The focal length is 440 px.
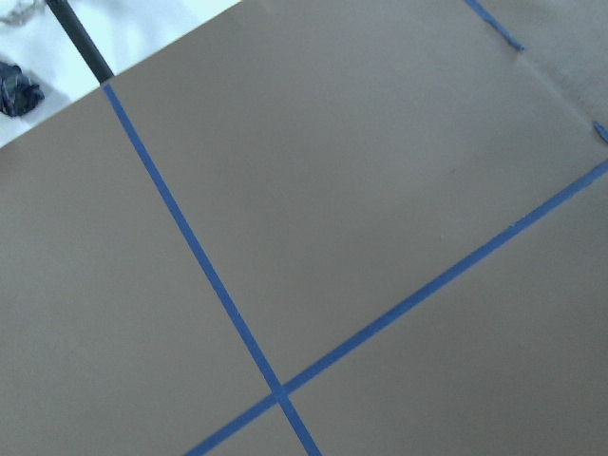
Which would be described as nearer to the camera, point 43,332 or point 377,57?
point 43,332

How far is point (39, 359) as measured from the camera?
42.6cm

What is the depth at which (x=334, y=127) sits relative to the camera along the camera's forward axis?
468 millimetres

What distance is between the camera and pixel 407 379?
0.39 metres

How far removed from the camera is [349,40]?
0.50 meters

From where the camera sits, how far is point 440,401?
0.38 metres

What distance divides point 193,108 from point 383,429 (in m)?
0.38

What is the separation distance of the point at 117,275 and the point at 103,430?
143 millimetres

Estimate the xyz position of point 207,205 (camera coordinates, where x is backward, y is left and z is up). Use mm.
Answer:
(-456, 100, 26)

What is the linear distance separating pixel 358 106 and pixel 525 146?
0.568 feet

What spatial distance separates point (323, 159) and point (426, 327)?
7.64 inches

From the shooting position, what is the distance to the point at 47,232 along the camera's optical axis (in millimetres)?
465

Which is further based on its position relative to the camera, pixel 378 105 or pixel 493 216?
pixel 378 105

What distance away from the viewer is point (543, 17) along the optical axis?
1.582 ft

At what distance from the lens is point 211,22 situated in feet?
1.72

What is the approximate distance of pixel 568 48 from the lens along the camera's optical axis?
0.47 meters

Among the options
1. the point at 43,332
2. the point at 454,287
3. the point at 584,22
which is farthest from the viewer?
the point at 584,22

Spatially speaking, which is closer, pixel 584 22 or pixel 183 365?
pixel 183 365

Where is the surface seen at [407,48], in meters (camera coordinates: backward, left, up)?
(-0.487, -0.113, 0.200)

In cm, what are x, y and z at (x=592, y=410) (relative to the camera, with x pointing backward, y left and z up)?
(-36.5, -23.9, -15.0)

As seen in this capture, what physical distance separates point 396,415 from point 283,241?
187mm

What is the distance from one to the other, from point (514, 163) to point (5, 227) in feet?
1.75

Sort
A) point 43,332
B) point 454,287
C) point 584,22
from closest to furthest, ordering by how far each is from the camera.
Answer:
point 454,287 → point 43,332 → point 584,22
